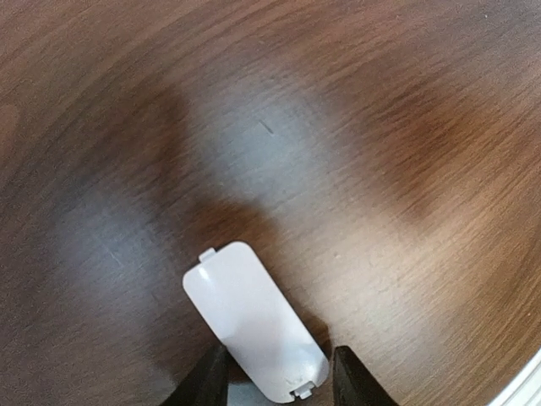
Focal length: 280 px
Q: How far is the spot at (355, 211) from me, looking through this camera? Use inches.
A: 3.9 inches
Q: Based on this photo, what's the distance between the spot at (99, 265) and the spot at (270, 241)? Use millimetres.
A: 65 millimetres
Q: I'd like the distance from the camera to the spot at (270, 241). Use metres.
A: 0.097 metres
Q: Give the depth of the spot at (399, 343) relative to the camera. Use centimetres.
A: 10.2 centimetres
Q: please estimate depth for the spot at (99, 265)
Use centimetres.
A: 9.1 centimetres
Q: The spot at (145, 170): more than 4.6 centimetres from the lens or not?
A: yes
